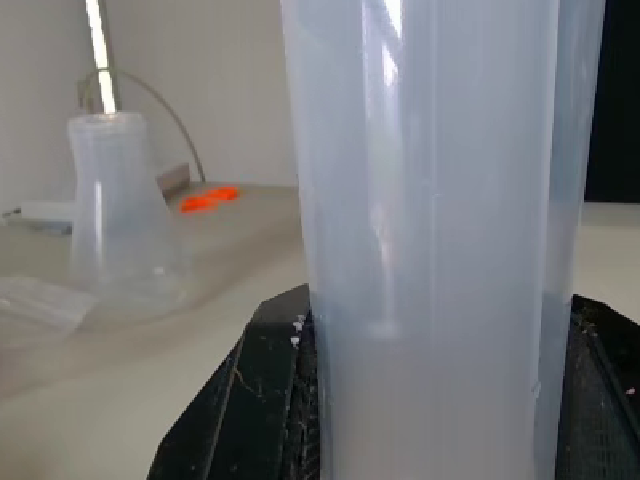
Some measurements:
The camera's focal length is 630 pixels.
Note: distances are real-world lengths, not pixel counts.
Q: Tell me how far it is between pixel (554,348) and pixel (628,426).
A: 1.5 cm.
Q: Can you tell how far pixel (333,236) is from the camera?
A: 7.6 cm.
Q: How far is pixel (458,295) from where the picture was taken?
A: 7.1 cm.
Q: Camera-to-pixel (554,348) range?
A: 7.6 cm.
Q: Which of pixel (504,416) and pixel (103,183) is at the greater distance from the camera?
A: Pixel (103,183).
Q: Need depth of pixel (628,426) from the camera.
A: 6.2 cm.
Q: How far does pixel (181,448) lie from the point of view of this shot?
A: 6.6 cm.
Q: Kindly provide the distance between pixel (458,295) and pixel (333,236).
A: 1.7 cm.
